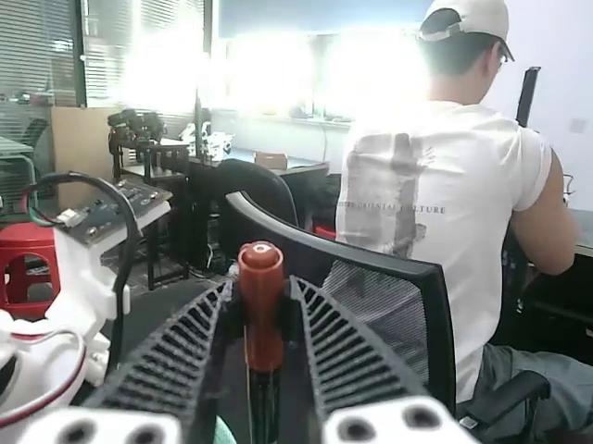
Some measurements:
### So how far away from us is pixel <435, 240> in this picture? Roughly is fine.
~69 cm

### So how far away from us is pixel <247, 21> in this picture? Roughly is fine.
~323 cm

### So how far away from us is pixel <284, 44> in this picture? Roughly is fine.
~304 cm

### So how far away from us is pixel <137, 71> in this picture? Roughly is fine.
~297 cm

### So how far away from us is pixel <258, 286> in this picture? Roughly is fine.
~12 cm

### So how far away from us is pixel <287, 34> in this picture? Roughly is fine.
~302 cm

